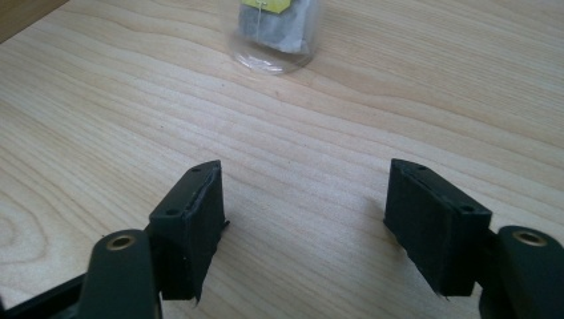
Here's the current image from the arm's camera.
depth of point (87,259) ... 98 millimeters
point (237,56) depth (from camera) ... 149 millimeters
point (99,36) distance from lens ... 160 millimeters
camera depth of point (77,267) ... 97 millimeters
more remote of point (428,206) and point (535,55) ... point (535,55)
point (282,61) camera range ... 144 millimeters
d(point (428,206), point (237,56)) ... 118 millimeters
